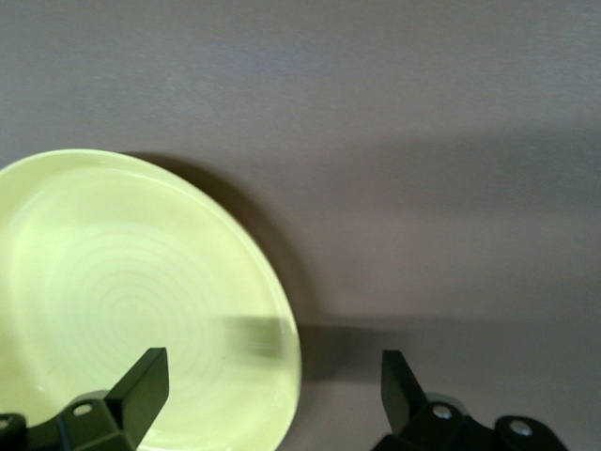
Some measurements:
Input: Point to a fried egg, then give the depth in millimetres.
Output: no fried egg in this image
